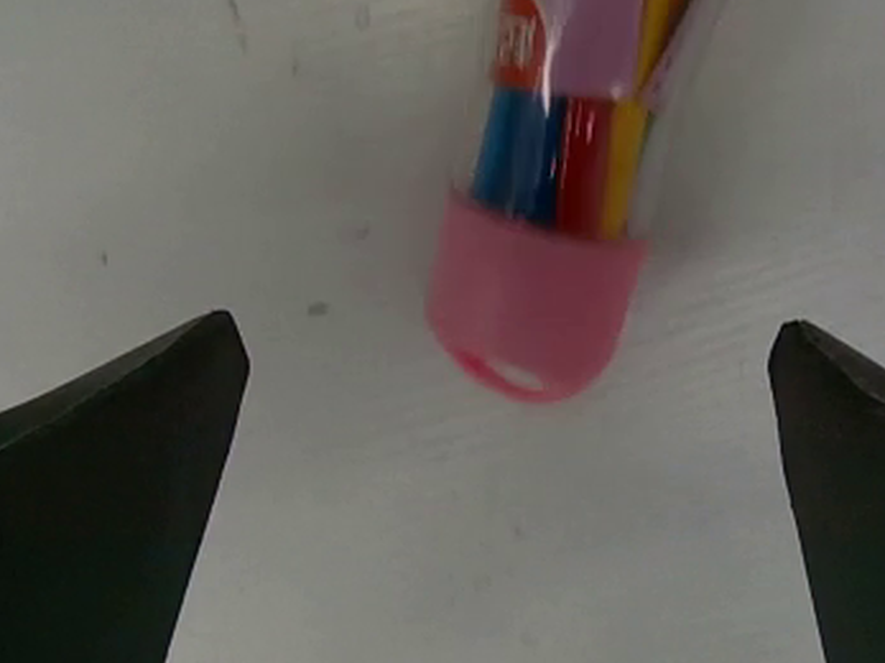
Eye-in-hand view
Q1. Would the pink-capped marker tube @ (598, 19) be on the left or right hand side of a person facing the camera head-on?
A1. Left.

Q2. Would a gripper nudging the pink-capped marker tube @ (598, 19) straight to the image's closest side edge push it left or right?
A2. Right.

